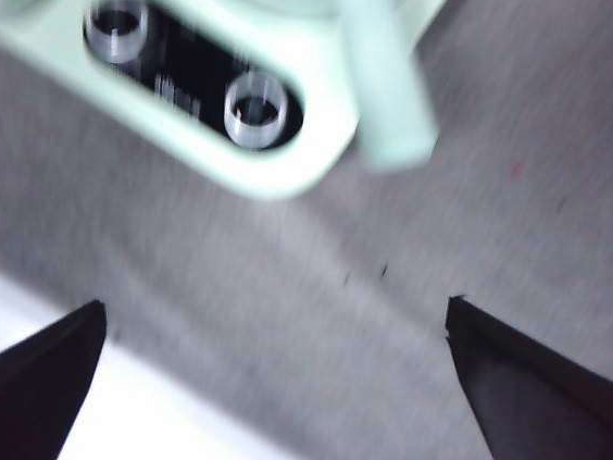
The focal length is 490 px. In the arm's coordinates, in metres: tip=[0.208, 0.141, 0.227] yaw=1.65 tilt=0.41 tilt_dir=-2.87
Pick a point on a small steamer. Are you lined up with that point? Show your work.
Small steamer: at (382, 73)
Where the gripper would land: (300, 251)
Gap right in the image ≈ 0.036 m
Gap up in the image ≈ 0.085 m
Image right, in the arm's axes = (cos(yaw), sin(yaw)) = (cos(1.65), sin(1.65)) = (-0.079, 0.997)
Image up, in the arm's axes = (-sin(yaw), cos(yaw)) = (-0.997, -0.079)
Move = gap right × image right + gap up × image up = 0.036 × (-0.079, 0.997) + 0.085 × (-0.997, -0.079) = (-0.088, 0.029) m
Goal = tip + move = (0.208, 0.141) + (-0.088, 0.029) = (0.120, 0.170) m
Distance to move = √((-0.088)² + 0.029²) = 0.093 m
Lined up (within 0.02 m)? 0.093 ≥ 0.02, so no
